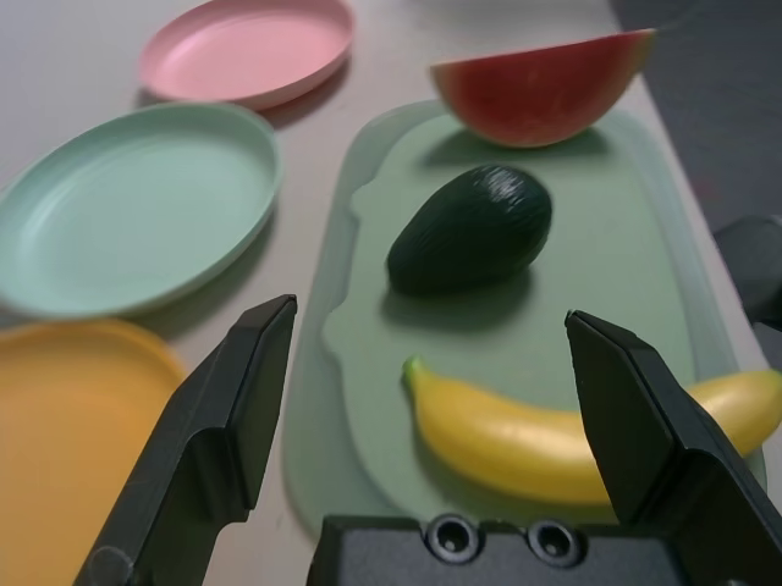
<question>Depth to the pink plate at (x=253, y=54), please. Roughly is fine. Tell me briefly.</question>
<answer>The range from the camera to the pink plate at (x=253, y=54) is 45 cm.</answer>
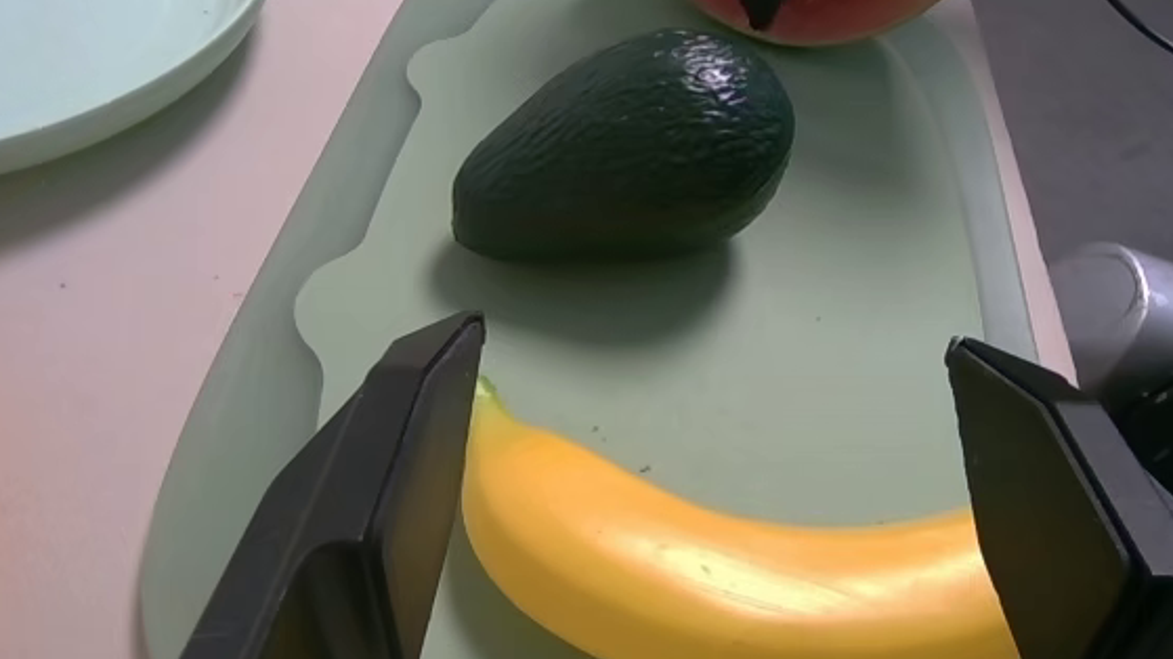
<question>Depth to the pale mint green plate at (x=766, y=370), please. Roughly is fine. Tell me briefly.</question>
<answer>The range from the camera to the pale mint green plate at (x=766, y=370) is 23 cm.</answer>
